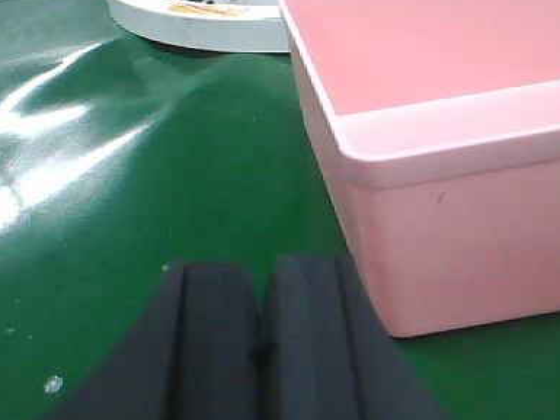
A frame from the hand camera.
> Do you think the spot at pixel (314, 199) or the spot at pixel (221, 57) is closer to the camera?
The spot at pixel (314, 199) is in front.
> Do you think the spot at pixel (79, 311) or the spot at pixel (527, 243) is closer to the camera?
The spot at pixel (527, 243) is in front.
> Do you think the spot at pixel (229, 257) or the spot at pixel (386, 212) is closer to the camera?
The spot at pixel (386, 212) is in front.
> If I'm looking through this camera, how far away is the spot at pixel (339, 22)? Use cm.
About 46.5 centimetres.
